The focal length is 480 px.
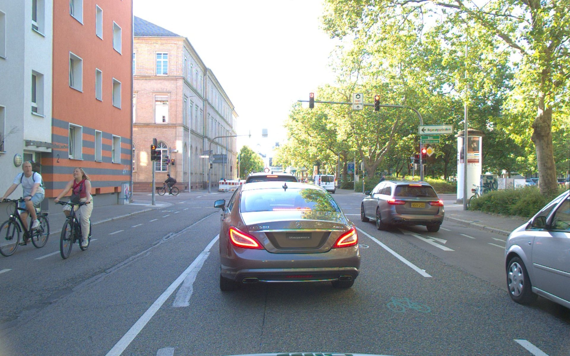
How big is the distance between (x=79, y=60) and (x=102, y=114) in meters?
3.09

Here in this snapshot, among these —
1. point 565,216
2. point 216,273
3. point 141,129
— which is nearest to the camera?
point 565,216

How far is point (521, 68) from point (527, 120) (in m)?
2.23

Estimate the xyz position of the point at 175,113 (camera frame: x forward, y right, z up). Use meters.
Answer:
(44.17, -10.52, 5.43)

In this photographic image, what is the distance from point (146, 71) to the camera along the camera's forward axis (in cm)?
4409

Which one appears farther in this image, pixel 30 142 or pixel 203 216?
pixel 203 216

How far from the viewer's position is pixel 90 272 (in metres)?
8.10

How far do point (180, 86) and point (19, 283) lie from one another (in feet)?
127

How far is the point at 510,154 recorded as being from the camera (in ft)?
175

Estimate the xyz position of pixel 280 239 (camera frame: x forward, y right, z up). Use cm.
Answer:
(546, -11, -70)

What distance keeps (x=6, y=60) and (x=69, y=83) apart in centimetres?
436

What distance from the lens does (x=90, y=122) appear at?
2123cm

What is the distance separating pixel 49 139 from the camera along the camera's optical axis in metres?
17.6

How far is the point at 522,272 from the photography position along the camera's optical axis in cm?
615

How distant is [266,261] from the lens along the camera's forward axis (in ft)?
18.2

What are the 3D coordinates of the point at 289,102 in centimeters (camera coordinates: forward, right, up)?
(7181, 0, 1034)

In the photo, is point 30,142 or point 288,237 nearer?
point 288,237

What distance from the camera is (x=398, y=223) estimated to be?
14.2 m

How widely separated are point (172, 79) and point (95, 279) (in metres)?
38.7

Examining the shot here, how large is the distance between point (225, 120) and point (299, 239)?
70.8 m

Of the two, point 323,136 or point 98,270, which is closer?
point 98,270

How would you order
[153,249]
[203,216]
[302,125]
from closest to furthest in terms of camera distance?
[153,249]
[203,216]
[302,125]

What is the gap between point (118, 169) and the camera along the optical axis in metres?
24.9
